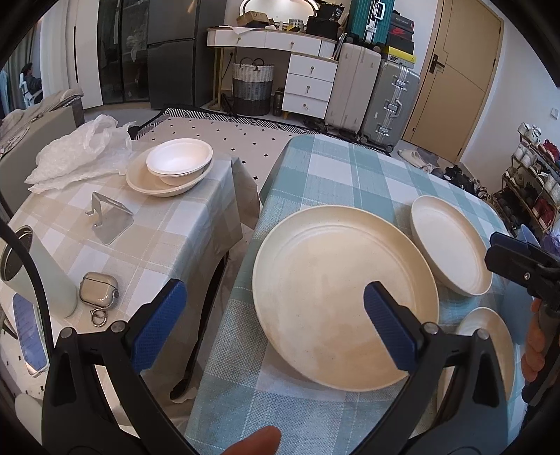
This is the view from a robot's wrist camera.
The depth of the spot at (x=416, y=84) is 140 cm.
Depth-wise, of the spot at (x=236, y=380) and the spot at (x=148, y=109), the nearer is the spot at (x=236, y=380).
The range from the camera to the spot at (x=220, y=81) is 206 cm.
In this image, the depth of the spot at (x=271, y=311) is roughly 20 cm.
Going straight from the spot at (x=236, y=380) to the spot at (x=232, y=189) covers 52 cm.
The vector from the spot at (x=271, y=311) to the spot at (x=148, y=109) has a length of 281 cm.
As the crow flies, the spot at (x=416, y=84) to the spot at (x=220, y=81) is 212 cm.
